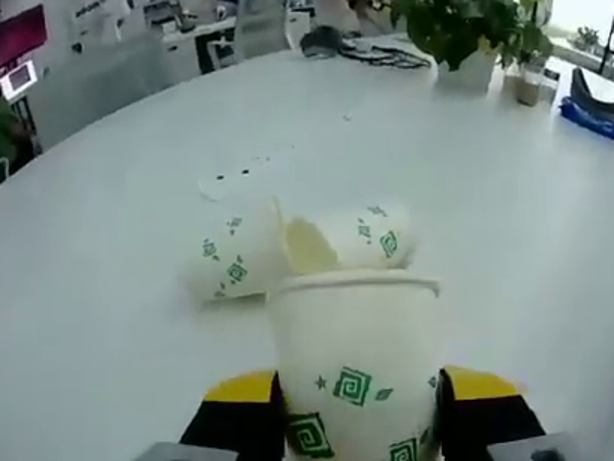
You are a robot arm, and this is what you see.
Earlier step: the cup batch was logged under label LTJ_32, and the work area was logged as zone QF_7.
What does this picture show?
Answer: A gripper with black and yellow fingers is at a patterned paper cup, with more paper cups lying behind it on a white table and a plant in the background.
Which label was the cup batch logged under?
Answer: The cup batch was logged under label LTJ_32.
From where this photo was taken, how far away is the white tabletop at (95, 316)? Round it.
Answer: Roughly 25 cm.
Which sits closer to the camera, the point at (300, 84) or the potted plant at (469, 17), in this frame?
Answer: The potted plant at (469, 17).
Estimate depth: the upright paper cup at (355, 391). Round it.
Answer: Roughly 8 cm.
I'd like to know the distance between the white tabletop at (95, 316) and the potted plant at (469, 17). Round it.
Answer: Roughly 72 cm.
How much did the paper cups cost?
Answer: Can't tell from the photo.
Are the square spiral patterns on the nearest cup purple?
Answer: No, they're green.
